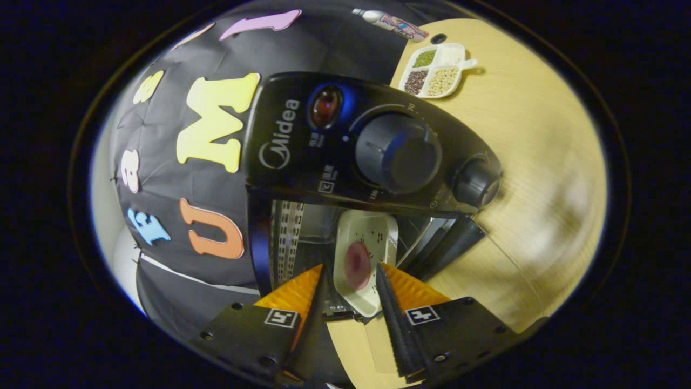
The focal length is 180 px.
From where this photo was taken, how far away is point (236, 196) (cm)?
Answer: ~48.4 centimetres.
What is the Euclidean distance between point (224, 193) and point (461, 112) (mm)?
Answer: ~643 millimetres.
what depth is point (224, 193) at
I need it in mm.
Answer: ~465 millimetres.
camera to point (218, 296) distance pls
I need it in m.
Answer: ~0.468 metres.
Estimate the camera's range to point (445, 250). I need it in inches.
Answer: ~6.2 inches.
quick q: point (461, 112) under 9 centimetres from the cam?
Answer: No.
